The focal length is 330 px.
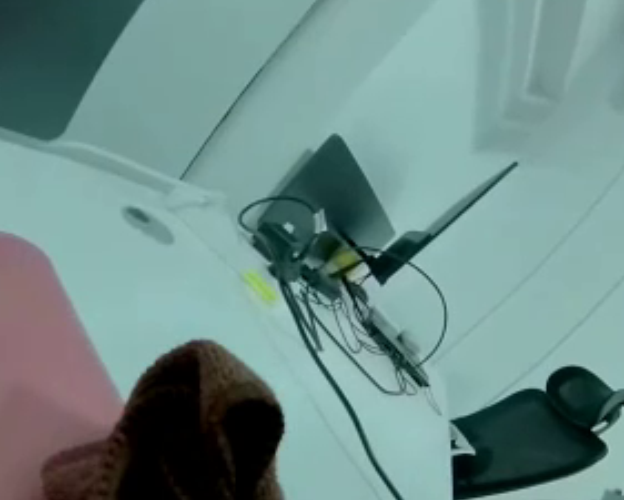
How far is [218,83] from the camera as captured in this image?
0.723 m

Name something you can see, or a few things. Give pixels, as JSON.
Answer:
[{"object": "brown knitted cloth", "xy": [180, 463]}]

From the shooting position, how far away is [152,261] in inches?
11.24

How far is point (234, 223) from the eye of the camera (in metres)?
0.468

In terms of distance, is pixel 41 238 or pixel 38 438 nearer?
pixel 38 438

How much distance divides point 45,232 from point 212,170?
615mm

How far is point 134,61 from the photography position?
55.6cm

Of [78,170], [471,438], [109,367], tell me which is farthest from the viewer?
[471,438]

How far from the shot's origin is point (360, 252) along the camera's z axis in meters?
1.050

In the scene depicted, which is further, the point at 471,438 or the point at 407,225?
the point at 407,225

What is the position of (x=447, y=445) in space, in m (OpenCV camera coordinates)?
(0.304, 0.376, 0.628)

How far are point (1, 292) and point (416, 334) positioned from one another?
1.637 meters

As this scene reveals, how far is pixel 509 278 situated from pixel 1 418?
5.795 feet

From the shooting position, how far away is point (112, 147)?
61.5cm

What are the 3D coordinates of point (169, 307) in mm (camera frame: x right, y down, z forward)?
(-110, 42, 246)

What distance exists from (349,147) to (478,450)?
0.789m

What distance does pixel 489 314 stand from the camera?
4.989 ft

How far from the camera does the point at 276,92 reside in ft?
2.529
